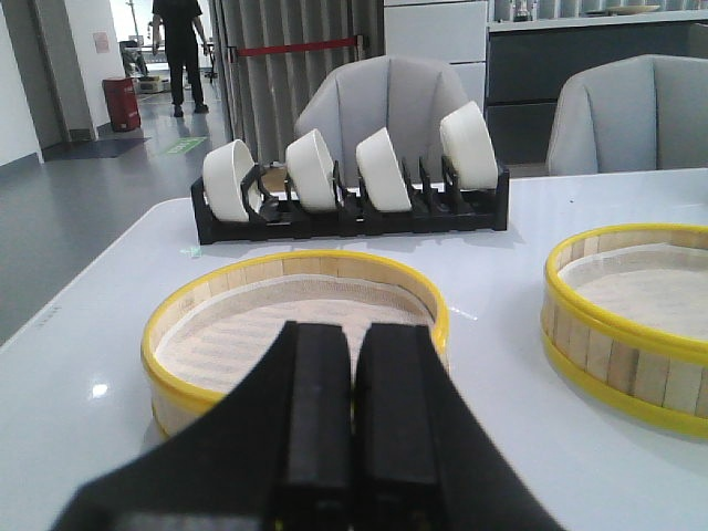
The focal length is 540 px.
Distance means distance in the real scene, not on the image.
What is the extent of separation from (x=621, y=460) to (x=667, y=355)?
0.233 ft

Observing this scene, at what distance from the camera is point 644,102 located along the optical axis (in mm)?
1055

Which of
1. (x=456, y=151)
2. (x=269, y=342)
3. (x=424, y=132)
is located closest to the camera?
(x=269, y=342)

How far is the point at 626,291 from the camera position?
0.472 m

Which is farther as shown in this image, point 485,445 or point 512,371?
point 512,371

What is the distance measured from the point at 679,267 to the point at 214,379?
1.387ft

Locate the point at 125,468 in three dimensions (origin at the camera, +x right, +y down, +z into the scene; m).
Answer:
(-0.028, 0.028, 0.067)

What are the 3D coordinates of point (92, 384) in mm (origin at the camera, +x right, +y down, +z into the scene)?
(-213, 116, 443)

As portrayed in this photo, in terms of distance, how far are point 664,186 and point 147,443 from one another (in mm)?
793

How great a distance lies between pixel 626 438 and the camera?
1.159 feet

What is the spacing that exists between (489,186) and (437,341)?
38.6cm

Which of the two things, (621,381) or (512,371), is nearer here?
(621,381)

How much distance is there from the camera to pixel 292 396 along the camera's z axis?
8.8 cm

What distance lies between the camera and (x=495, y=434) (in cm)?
36.4

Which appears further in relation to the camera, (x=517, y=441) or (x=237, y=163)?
(x=237, y=163)

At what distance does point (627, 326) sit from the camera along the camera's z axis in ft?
1.161

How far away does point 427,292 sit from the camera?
42.9cm

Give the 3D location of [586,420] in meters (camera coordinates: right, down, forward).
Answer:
(0.157, 0.122, 0.370)

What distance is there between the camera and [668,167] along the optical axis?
3.470 feet

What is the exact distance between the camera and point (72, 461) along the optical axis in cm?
36.3

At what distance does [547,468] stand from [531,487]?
1.9 cm

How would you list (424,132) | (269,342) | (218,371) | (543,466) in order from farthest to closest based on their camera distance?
(424,132)
(269,342)
(218,371)
(543,466)

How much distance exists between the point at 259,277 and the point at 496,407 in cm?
23.5
